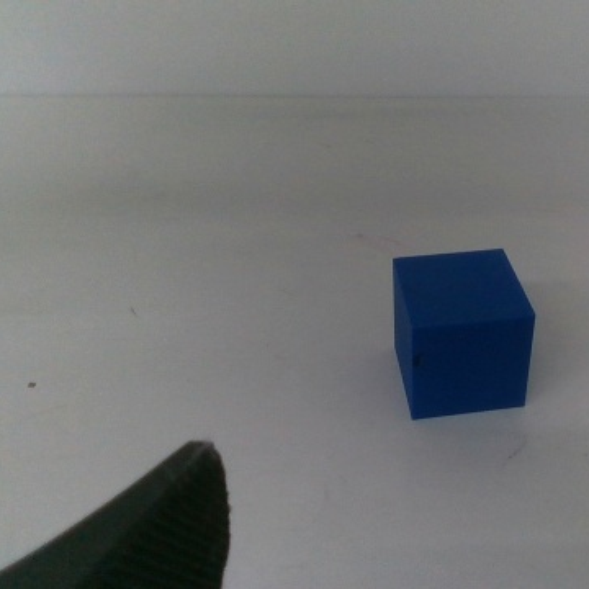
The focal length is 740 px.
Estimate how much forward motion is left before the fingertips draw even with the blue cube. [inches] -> Roughly 6.6 inches
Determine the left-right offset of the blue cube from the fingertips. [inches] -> Right: 0.5 inches
